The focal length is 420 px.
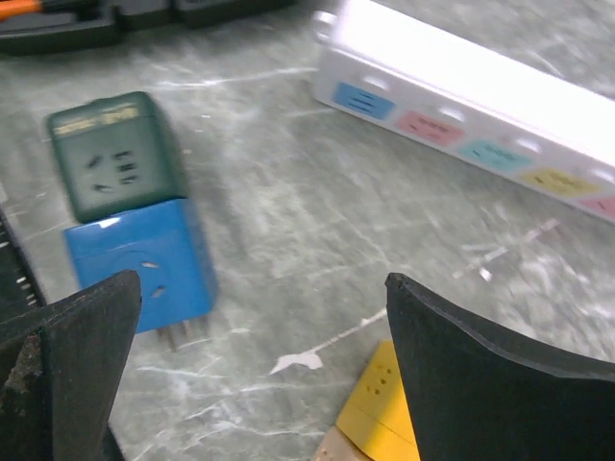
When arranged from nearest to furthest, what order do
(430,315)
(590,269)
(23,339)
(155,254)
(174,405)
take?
(23,339) → (430,315) → (155,254) → (174,405) → (590,269)

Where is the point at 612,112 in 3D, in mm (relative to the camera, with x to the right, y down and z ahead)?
(146, -57, 209)

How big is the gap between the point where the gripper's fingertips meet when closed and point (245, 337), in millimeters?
124

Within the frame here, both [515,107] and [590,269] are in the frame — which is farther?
[590,269]

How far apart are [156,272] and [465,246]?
0.638 ft

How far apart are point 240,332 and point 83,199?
12.2 cm

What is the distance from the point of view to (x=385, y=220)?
0.275m

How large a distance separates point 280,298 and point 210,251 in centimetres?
5.3

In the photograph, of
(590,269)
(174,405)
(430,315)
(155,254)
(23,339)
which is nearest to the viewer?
(23,339)

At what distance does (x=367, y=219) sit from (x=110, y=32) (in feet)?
0.640

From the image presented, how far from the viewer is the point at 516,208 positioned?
11.21 inches

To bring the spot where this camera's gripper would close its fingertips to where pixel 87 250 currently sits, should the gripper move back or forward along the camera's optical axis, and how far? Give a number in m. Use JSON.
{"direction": "forward", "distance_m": 0.044}

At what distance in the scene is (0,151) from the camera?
252 mm

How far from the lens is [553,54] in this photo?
29.6 cm

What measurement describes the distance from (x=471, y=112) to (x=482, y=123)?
11 mm

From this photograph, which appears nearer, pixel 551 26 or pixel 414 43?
pixel 414 43

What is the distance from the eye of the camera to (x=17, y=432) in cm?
7.6

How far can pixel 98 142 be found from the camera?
19.9 cm

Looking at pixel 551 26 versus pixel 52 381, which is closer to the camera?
pixel 52 381

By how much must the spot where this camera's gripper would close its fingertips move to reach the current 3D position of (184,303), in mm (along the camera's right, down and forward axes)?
(-43, 17, 48)

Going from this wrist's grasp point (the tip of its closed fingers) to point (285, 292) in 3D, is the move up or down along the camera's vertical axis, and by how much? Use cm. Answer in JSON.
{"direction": "down", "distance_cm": 2.1}

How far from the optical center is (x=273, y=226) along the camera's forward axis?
26.7 cm

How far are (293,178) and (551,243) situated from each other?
0.576 feet

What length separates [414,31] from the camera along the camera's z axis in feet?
0.661

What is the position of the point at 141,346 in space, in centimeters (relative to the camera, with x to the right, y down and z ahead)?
(-10.4, 7.2, 25.3)

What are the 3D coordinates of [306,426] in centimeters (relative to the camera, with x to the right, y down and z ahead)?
(-0.1, 12.2, 26.0)

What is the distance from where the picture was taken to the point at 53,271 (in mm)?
250
